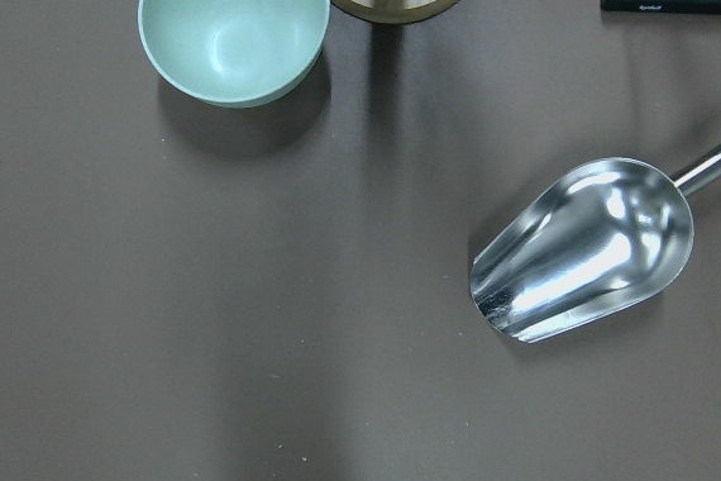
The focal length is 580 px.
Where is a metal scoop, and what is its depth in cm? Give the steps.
Pixel: (603, 241)
Edge pixels: (589, 163), (645, 298)
Size in the image = sqrt((645 - 589)**2 + (298 - 163)**2) = 146 px
Physical size ~ 9.7 cm
Depth = focal length * physical size / size in the image = 580 * 9.7 / 146 = 38.5 cm
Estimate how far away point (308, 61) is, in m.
0.397
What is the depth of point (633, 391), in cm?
40.8
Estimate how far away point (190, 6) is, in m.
0.435
